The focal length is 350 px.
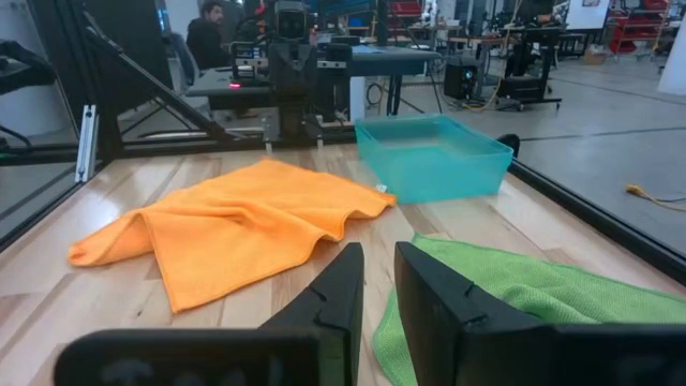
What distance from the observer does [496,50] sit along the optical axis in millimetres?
5177

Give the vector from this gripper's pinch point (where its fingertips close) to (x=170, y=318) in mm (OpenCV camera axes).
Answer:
(-164, 92, 197)

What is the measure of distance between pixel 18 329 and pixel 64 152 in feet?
1.661

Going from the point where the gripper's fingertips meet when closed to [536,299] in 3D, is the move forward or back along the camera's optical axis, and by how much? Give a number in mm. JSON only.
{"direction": "forward", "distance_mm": 188}

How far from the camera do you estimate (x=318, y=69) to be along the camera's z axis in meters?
0.572

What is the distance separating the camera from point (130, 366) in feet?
0.116

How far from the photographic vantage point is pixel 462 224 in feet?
1.477

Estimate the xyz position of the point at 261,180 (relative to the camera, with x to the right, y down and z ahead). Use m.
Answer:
(-0.134, -0.022, 0.562)

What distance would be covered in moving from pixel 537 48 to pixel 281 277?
5454 millimetres

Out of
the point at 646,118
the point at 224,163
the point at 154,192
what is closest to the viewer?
the point at 154,192

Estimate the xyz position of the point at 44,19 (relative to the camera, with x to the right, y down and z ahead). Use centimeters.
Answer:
(-48.6, -28.3, 55.9)

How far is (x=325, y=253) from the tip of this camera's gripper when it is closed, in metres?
0.293

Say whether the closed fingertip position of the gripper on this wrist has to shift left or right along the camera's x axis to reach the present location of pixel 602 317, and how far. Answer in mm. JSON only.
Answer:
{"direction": "right", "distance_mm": 200}

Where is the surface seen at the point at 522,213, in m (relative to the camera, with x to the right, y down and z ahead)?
(0.245, 0.027, 0.475)

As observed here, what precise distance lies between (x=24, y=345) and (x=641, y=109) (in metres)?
6.417

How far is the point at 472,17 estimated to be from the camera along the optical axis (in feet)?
15.511

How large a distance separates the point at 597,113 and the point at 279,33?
5.494 m

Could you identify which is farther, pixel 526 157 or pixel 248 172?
pixel 526 157

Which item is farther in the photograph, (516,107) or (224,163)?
(516,107)

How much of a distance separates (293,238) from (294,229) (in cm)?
1.0

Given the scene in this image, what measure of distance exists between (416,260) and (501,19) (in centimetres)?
548.9

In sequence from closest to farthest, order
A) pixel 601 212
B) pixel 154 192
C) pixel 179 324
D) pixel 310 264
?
1. pixel 179 324
2. pixel 310 264
3. pixel 601 212
4. pixel 154 192

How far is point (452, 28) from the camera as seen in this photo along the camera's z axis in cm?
481.5

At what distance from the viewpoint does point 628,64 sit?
5821 millimetres

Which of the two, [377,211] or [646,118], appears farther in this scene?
[646,118]

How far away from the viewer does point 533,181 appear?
0.557 m

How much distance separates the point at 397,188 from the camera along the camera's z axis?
0.501 metres
